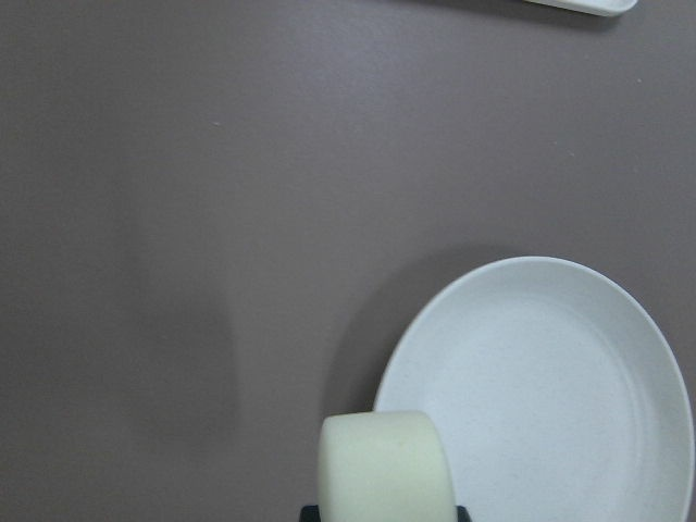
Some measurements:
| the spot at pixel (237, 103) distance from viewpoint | 10.5 in. |
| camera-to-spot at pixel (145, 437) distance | 9.1 in. |
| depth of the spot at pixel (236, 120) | 10.4 in. |
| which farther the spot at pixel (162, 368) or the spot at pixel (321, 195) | The spot at pixel (321, 195). |
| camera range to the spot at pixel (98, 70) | 9.8 in. |
